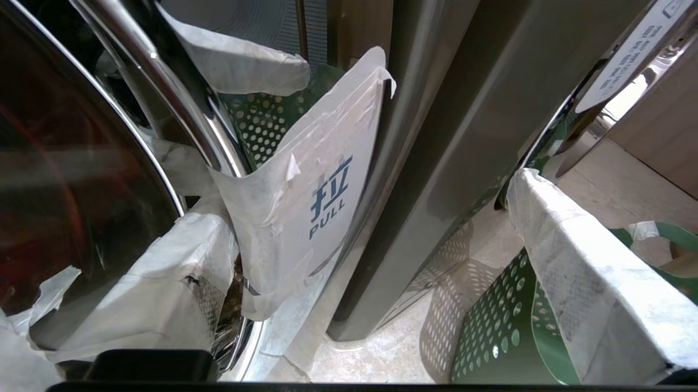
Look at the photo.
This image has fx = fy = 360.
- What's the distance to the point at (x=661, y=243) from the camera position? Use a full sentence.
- The point at (x=661, y=243) has a depth from the camera of 48.8 centimeters.
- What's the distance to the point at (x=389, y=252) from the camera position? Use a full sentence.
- The point at (x=389, y=252) has a depth from the camera of 34.6 centimeters.
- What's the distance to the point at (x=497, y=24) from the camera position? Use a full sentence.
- The point at (x=497, y=24) has a depth from the camera of 17.0 centimeters.
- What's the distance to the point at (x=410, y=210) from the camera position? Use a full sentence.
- The point at (x=410, y=210) has a depth from the camera of 28.6 centimeters.
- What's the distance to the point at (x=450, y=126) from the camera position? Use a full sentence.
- The point at (x=450, y=126) has a depth from the camera of 21.9 centimeters.
